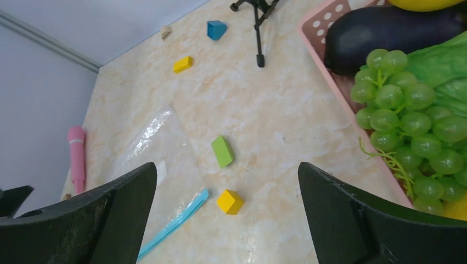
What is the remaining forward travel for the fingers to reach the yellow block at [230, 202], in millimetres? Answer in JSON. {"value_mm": 62}
